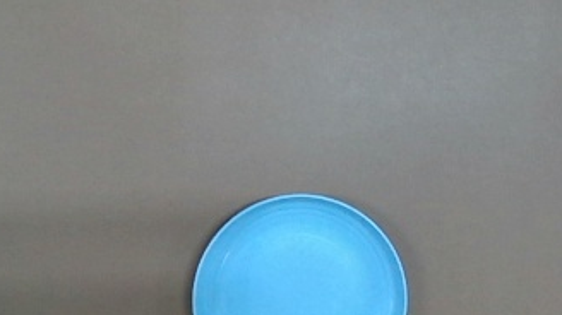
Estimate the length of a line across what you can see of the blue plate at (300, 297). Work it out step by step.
Physical span ~ 19.6 cm
Opposite edges: (194, 299), (406, 299)
Span in pixels = 406 - 194 = 212 px
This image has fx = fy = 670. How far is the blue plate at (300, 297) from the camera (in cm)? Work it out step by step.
Distance = focal length * physical span / span in pixels = 670 * 19.6 / 212 = 61.9 cm
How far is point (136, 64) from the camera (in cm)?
61.5
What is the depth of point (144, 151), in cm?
62.0
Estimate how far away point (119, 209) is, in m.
0.622
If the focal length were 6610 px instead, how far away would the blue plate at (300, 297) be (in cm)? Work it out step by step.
Distance = focal length * physical span / span in pixels = 6610 * 19.6 / 212 = 611.1 cm
